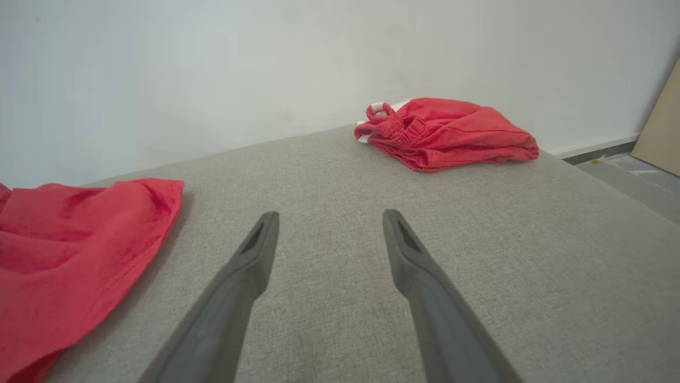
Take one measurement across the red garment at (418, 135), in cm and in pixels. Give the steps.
True size ~ 19.7 cm
Edges: (355, 135), (530, 135)
Size in the image = 530 - 355 = 175 px
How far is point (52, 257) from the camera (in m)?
0.184
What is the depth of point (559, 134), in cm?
73.2
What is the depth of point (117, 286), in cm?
17.7
